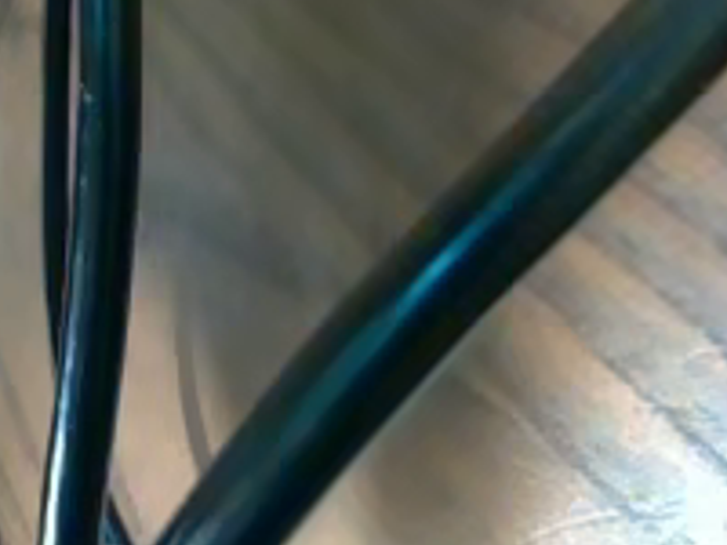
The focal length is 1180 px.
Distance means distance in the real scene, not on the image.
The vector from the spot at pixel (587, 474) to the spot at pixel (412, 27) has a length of 0.056 metres.
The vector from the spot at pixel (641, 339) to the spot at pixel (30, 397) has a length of 0.130 metres.
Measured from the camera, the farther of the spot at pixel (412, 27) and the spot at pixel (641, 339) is the spot at pixel (412, 27).
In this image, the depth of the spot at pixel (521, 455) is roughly 0.138 metres.
